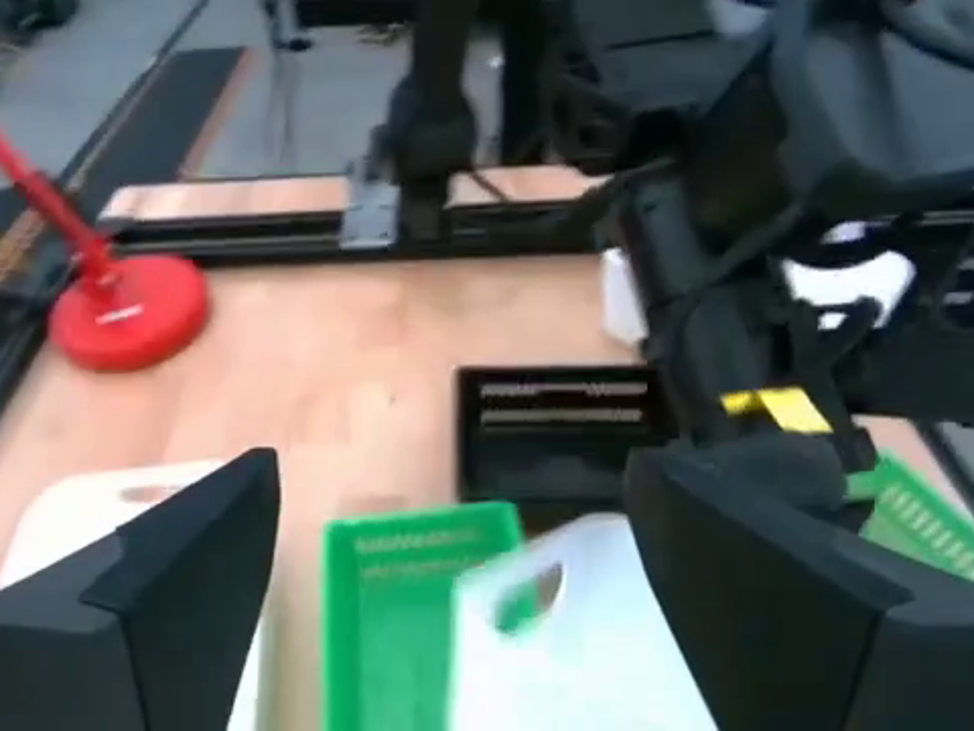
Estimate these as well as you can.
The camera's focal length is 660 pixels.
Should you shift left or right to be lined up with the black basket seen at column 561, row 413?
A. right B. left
A.
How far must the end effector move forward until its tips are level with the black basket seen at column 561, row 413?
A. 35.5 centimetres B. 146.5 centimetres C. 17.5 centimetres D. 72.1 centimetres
A.
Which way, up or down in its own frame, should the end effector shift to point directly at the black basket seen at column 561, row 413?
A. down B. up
A.
